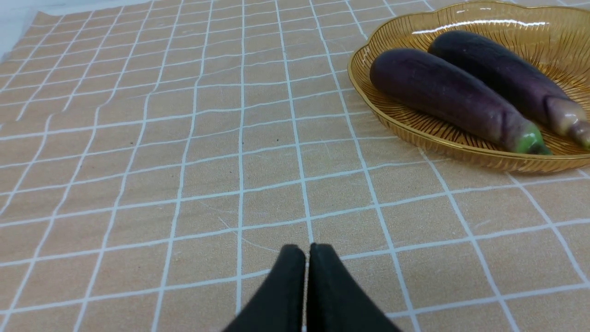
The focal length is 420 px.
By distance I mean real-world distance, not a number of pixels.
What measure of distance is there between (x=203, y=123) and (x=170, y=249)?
14.5 centimetres

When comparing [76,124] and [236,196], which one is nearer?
[236,196]

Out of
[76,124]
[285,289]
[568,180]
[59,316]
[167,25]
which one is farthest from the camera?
[167,25]

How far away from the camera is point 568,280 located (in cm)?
22.8

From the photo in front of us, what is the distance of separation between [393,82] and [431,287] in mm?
183

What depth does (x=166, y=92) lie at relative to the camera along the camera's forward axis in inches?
17.17

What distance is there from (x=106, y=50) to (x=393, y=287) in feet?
1.567

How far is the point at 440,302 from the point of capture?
0.226 metres

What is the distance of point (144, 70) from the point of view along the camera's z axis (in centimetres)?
48.1

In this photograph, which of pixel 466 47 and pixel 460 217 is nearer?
pixel 460 217

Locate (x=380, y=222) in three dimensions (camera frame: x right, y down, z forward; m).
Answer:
(0.055, 0.033, 0.275)

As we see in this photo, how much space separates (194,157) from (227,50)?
7.81 inches

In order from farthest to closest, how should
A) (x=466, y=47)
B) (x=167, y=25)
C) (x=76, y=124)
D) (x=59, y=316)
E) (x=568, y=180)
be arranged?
(x=167, y=25)
(x=76, y=124)
(x=466, y=47)
(x=568, y=180)
(x=59, y=316)

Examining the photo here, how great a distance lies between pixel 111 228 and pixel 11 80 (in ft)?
1.070

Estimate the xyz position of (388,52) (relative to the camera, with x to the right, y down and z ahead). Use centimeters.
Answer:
(7.9, -10.3, 36.3)

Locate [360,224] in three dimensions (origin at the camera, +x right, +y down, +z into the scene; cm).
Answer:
(4.2, 3.5, 27.5)

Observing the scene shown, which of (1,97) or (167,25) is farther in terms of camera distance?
(167,25)

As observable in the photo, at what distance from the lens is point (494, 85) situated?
1.117 ft

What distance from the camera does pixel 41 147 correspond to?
385 millimetres

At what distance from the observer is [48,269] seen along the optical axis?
0.907ft

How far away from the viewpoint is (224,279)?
0.837 ft

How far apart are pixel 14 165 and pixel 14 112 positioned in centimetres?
10.4

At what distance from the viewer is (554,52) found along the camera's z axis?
390 mm
